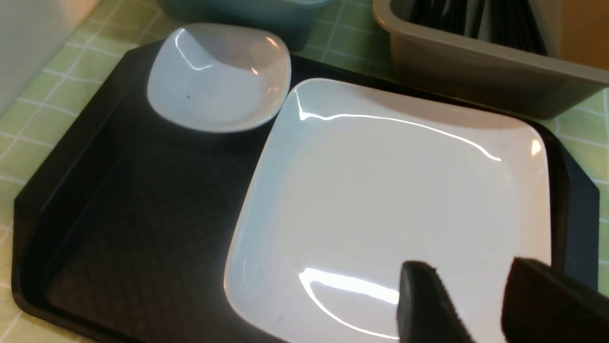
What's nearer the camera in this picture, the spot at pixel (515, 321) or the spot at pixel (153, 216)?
The nearer to the camera, of the spot at pixel (515, 321) and the spot at pixel (153, 216), is the spot at pixel (515, 321).
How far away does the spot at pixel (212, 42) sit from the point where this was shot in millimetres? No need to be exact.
Measured from the camera, the spot at pixel (212, 42) is 418 mm away.
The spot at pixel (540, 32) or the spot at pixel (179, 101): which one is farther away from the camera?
Comparing how far the spot at pixel (540, 32) and the spot at pixel (179, 101) are from the camera, the farther is the spot at pixel (540, 32).
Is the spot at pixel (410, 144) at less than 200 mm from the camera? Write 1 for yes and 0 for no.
0
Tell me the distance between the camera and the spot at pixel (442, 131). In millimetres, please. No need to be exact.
The z-distance from the camera to the spot at pixel (442, 131) is 398 mm.
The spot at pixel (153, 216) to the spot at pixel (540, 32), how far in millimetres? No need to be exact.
The estimated distance from the spot at pixel (540, 32) to the spot at pixel (153, 216) is 441 mm.
